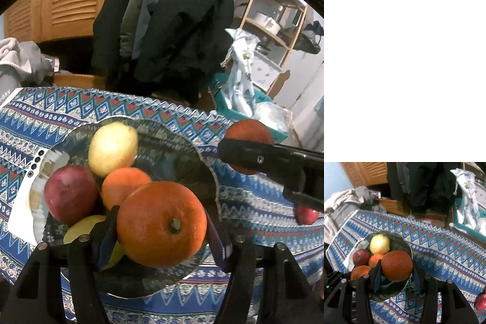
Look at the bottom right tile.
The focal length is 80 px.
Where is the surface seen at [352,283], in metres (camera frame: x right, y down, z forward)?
(-0.055, 0.045, 0.061)

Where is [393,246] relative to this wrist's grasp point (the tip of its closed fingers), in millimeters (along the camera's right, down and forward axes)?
(-28, -24, 141)

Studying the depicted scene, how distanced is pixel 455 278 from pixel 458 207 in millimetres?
402

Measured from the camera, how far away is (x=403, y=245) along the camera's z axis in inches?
9.39

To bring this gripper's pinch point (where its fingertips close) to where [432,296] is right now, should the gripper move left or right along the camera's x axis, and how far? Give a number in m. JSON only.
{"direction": "right", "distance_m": 0.038}

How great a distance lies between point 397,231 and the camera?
30.8 cm

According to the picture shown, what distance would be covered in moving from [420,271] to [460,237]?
0.795 ft

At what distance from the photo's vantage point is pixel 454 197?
34.7 cm

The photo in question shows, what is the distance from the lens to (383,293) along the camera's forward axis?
201mm

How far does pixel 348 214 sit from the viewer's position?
411 mm

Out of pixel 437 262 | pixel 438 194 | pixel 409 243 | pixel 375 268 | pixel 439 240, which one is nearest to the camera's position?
pixel 375 268

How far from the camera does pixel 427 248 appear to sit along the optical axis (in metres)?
0.244

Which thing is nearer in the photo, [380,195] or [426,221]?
[426,221]

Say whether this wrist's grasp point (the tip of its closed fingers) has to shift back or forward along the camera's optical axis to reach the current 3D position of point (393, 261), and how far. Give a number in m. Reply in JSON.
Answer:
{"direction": "back", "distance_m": 0.035}

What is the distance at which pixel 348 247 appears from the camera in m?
0.321

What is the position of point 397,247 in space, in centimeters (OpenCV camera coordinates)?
(-2.5, 1.7, 26.1)

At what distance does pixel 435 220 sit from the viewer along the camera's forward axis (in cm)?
60.6

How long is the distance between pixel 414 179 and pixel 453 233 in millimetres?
324

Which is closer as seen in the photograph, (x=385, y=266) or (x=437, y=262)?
(x=385, y=266)

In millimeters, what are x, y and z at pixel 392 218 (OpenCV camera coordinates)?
(-54, -108, 327)

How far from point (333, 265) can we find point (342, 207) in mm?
378

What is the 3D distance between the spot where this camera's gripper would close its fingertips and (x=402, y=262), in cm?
3.8

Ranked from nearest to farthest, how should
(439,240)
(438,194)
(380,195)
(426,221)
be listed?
(439,240) < (438,194) < (426,221) < (380,195)

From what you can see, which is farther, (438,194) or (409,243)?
(438,194)

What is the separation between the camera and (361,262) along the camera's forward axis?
0.709ft

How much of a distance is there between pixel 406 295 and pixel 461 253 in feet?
0.743

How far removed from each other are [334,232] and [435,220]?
0.786m
